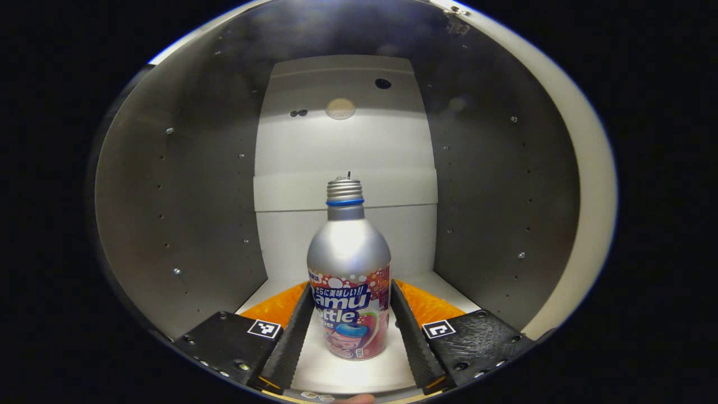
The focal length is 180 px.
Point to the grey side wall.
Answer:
(180,213)

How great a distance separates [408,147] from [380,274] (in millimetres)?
287

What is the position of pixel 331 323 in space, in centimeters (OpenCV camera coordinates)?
(-1.9, 9.8, 10.0)

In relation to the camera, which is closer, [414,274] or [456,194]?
[456,194]

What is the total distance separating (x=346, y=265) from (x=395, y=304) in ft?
0.190

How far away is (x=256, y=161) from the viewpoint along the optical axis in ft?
0.974

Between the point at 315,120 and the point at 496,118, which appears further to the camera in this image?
the point at 315,120

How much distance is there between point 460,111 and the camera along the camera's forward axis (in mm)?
203

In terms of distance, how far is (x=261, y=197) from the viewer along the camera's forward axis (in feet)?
0.975

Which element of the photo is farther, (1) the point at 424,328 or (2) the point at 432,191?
(2) the point at 432,191

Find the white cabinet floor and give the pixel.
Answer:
(336, 373)

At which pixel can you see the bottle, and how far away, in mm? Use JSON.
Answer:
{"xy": [349, 280], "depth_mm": 95}

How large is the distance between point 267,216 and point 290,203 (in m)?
0.054

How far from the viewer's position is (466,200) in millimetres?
227

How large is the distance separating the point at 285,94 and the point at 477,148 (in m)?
0.379

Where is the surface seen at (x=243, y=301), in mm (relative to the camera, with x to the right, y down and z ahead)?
(-187, 181, 203)

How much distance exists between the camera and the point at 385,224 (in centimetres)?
31.8

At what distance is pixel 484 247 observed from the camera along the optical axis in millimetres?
183

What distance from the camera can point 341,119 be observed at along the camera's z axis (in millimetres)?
309

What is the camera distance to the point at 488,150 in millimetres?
166
